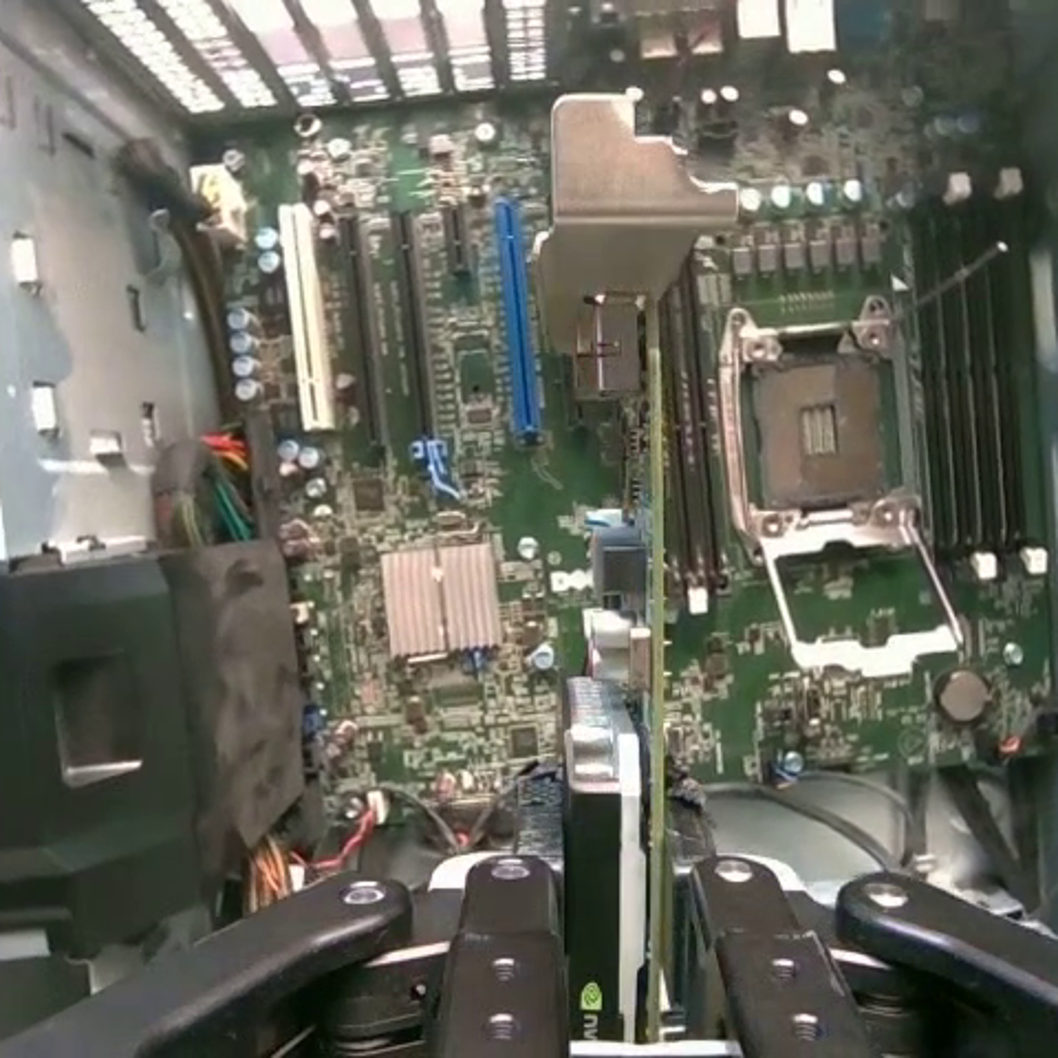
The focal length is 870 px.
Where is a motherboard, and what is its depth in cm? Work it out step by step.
Position in the image: (847, 331)
Edges: (275, 450), (1033, 384)
Span in the image = sqrt((1033 - 275)**2 + (450 - 384)**2) = 761 px
Physical span ~ 30.4 cm
Distance from the camera = focal length * physical span / span in the image = 870 * 30.4 / 761 = 34.8 cm
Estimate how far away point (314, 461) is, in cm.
34.0
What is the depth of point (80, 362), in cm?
24.8
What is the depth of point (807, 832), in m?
0.367
